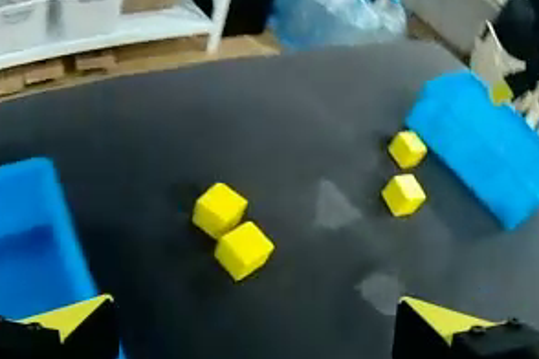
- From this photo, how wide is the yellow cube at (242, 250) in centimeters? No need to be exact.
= 4
